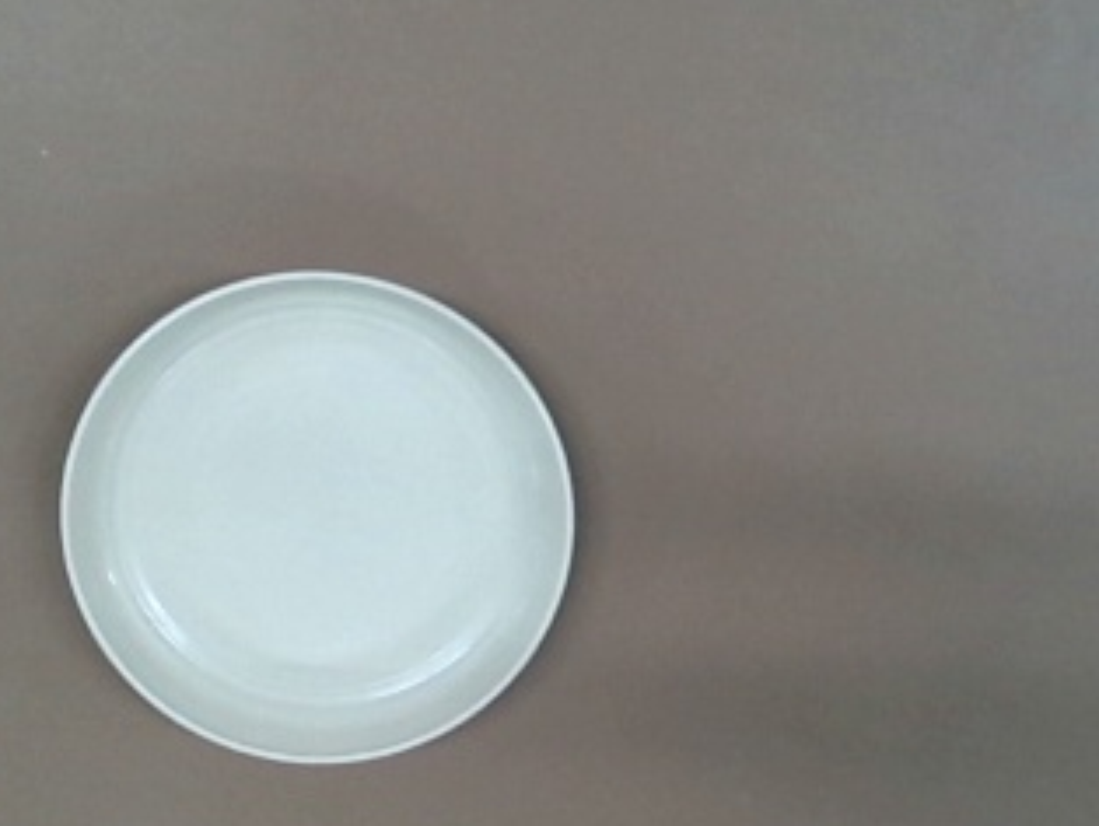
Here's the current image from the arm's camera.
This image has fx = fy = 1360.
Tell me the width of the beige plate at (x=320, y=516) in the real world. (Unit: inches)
I'd estimate 8 in.
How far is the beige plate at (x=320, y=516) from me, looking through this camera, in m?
0.54 m or so.
